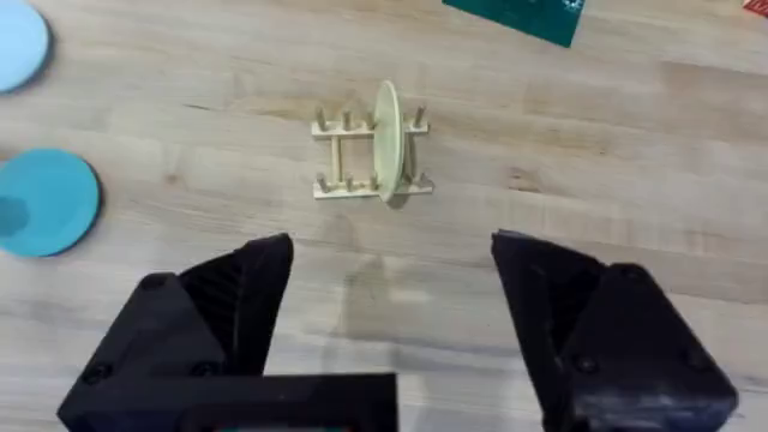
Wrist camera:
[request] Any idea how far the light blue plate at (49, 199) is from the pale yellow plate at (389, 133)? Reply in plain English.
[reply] The real-world distance between the light blue plate at (49, 199) and the pale yellow plate at (389, 133) is approximately 36.6 cm.
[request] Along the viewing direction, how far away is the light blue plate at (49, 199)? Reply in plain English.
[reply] Looking through the camera, the light blue plate at (49, 199) is about 45.9 cm away.
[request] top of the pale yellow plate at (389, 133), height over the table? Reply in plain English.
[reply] The top of the pale yellow plate at (389, 133) is 11.7 cm above the table.
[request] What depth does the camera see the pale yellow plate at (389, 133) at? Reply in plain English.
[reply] The distance from the camera to the pale yellow plate at (389, 133) is 39.8 cm.
